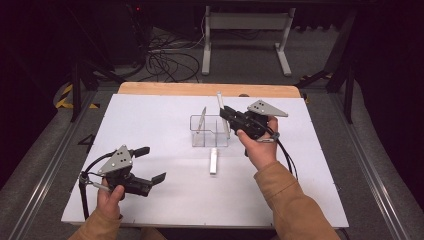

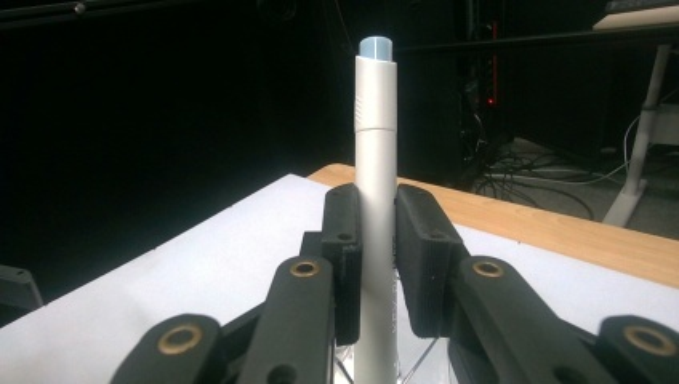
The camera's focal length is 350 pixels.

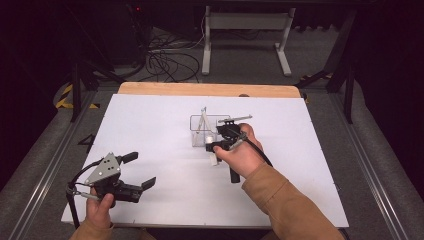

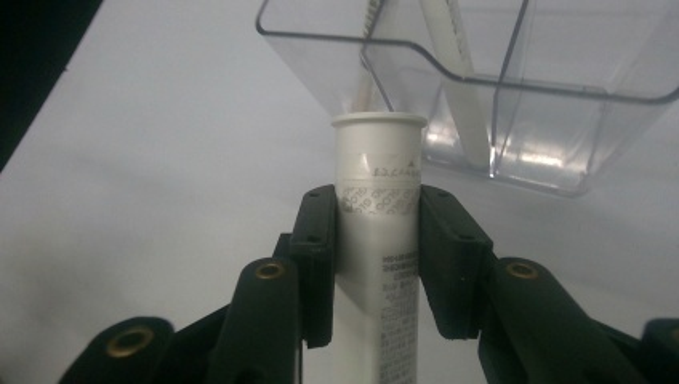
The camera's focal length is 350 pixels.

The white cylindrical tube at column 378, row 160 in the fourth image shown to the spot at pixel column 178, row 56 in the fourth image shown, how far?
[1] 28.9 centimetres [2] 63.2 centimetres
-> [1]
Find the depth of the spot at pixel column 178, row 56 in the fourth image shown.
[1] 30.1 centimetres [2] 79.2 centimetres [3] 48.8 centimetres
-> [1]
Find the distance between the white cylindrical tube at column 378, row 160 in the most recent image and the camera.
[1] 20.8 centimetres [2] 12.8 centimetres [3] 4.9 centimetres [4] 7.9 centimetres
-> [4]
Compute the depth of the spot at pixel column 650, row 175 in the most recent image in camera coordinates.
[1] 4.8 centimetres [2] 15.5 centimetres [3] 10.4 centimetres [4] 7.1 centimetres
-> [2]
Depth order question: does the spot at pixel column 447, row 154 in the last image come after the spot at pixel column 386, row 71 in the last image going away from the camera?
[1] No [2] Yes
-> [2]
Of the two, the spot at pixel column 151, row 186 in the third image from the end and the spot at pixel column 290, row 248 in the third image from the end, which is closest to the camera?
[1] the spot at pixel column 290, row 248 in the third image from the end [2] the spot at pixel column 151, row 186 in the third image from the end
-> [1]
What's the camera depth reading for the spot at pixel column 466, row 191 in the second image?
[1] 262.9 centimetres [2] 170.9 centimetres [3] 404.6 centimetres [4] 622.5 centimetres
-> [2]
